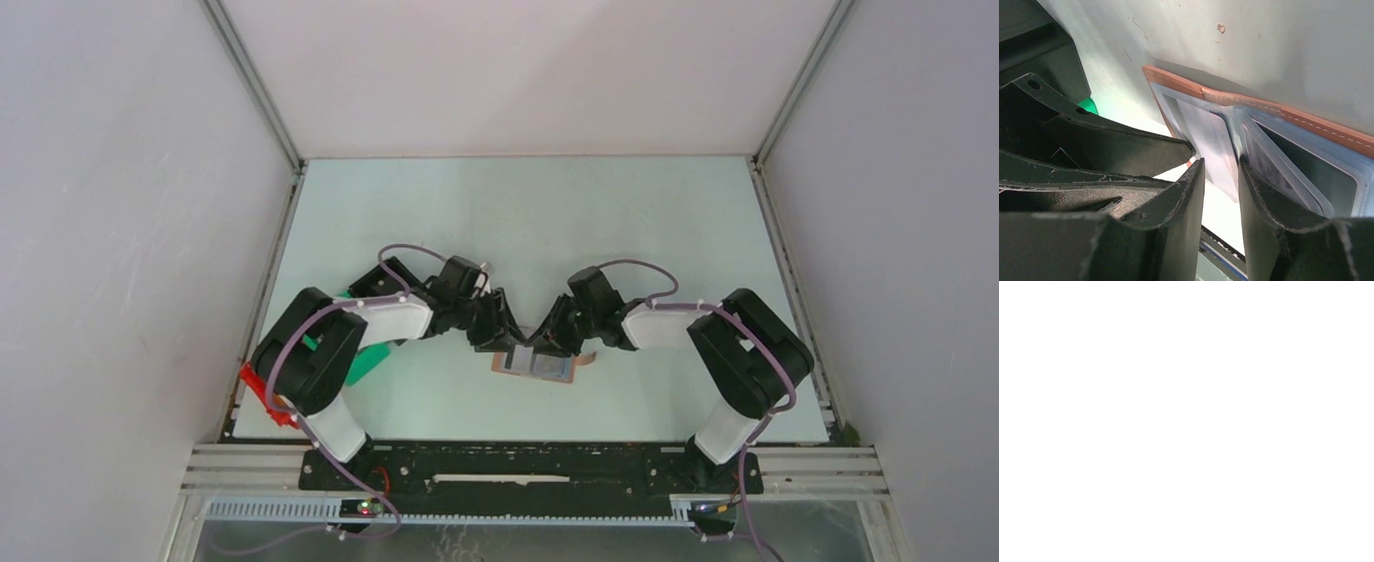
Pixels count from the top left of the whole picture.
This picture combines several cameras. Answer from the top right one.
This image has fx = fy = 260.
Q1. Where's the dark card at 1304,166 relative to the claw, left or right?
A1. right

